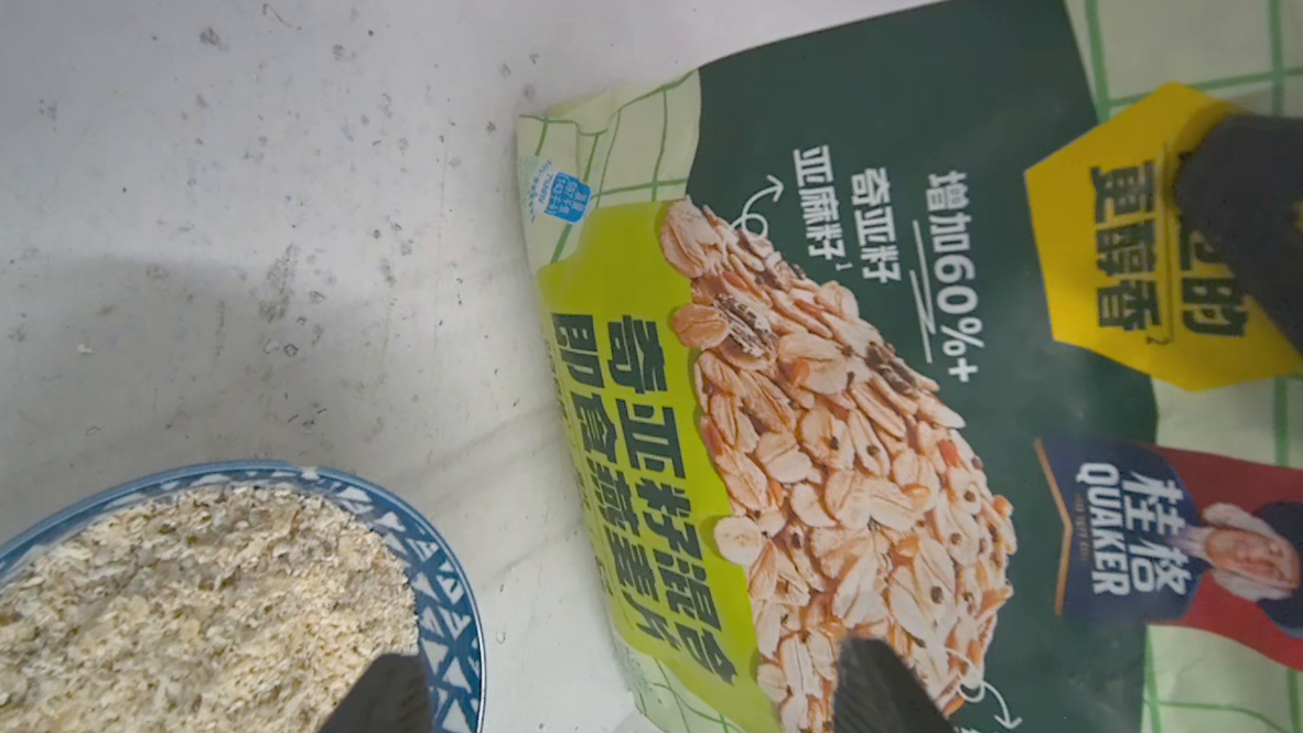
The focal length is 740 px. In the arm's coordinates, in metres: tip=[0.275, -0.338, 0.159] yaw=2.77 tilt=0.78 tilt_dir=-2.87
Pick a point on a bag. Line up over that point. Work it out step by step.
Bag: pixel (997, 235)
Spot straight below the gripper: (357, 493)
Gap right in the image: about 0.069 m
Gap up in the image: about 0.052 m
Image right, in the arm's axes = (cos(yaw), sin(yaw)) = (cos(2.77), sin(2.77)) = (-0.932, 0.363)
Image up, in the arm's axes = (-sin(yaw), cos(yaw)) = (-0.363, -0.932)
Move = gap right * image right + gap up * image up = 0.069 * (-0.932, 0.363) + 0.052 * (-0.363, -0.932) = (-0.083, -0.023) m
Target = tip + move = (0.275, -0.338) + (-0.083, -0.023) = (0.192, -0.361) m
Length of the move = sqrt((-0.083)^2 + (-0.023)^2) = 0.086 m
Already lined up (within 0.02 m)? 0.086 >= 0.02, so no
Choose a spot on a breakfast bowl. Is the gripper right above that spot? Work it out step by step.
Breakfast bowl: pixel (454, 621)
Spot straight below the gripper: (357, 493)
Gap right in the image: about 0.023 m
Gap up in the image: about -0.034 m
Image right, in the arm's axes = (cos(yaw), sin(yaw)) = (cos(2.77), sin(2.77)) = (-0.932, 0.363)
Image up, in the arm's axes = (-sin(yaw), cos(yaw)) = (-0.363, -0.932)
Move = gap right * image right + gap up * image up = 0.023 * (-0.932, 0.363) + (-0.034) * (-0.363, -0.932) = (-0.009, 0.040) m
Target = tip + move = (0.275, -0.338) + (-0.009, 0.040) = (0.266, -0.298) m
Length of the move = sqrt((-0.009)^2 + 0.040^2) = 0.041 m
Lined up (within 0.02 m)? 0.041 >= 0.02, so no
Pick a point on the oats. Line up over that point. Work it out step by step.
Oats: pixel (151, 692)
Spot straight below the gripper: (357, 493)
Gap right in the image: about -0.039 m
Gap up in the image: about -0.028 m
Image right, in the arm's axes = (cos(yaw), sin(yaw)) = (cos(2.77), sin(2.77)) = (-0.932, 0.363)
Image up, in the arm's axes = (-sin(yaw), cos(yaw)) = (-0.363, -0.932)
Move = gap right * image right + gap up * image up = -0.039 * (-0.932, 0.363) + (-0.028) * (-0.363, -0.932) = (0.047, 0.012) m
Target = tip + move = (0.275, -0.338) + (0.047, 0.012) = (0.322, -0.326) m
Length of the move = sqrt(0.047^2 + 0.012^2) = 0.049 m
Already lined up (within 0.02 m)? 0.049 >= 0.02, so no
